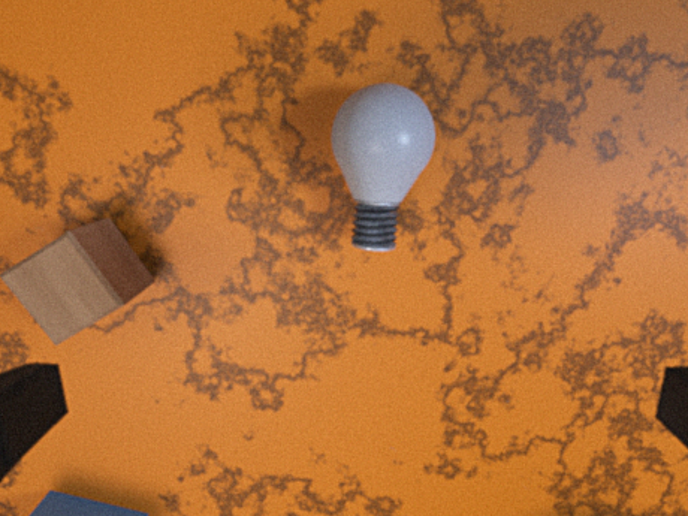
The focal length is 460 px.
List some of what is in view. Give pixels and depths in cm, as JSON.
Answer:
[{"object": "bulb", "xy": [380, 156], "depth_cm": 14.1}, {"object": "block", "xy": [78, 278], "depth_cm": 15.3}]

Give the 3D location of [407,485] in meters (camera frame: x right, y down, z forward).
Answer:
(0.029, 0.105, 0.210)

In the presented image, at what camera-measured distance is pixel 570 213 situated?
181mm

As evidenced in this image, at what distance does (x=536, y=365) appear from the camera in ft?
0.65

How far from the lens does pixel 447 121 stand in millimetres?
172

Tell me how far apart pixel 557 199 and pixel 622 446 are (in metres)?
0.12

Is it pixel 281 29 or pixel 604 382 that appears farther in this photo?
pixel 604 382

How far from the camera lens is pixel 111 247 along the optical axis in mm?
167

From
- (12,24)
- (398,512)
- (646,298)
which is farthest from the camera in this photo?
(398,512)

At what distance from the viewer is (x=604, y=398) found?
201 mm

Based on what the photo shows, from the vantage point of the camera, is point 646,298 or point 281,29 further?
point 646,298

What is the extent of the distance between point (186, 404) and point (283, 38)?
0.505ft

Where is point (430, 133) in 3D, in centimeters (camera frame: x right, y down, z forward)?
(2.7, -4.0, 14.6)

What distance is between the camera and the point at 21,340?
19.0 cm

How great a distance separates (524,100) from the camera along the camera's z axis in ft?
0.56

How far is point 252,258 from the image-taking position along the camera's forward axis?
0.18 meters

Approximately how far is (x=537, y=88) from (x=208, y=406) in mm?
185

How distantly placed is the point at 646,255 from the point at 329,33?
0.15m
